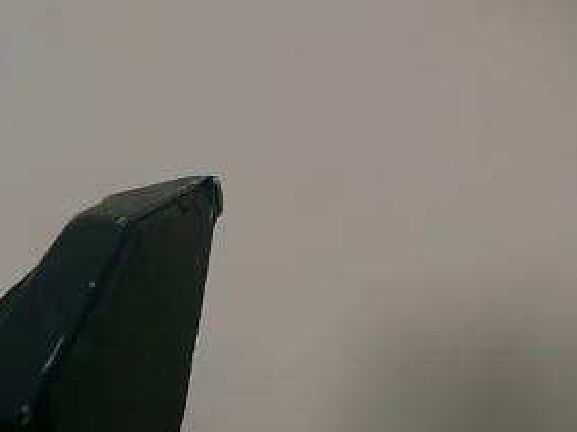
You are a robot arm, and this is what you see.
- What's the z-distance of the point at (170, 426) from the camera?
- 0.089 metres.
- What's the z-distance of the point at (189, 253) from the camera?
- 0.095 metres.
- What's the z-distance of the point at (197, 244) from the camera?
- 0.098 metres.
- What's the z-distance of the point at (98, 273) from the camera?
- 0.072 metres.
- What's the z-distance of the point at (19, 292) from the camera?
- 0.073 metres.
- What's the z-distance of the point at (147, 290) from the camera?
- 0.081 metres.
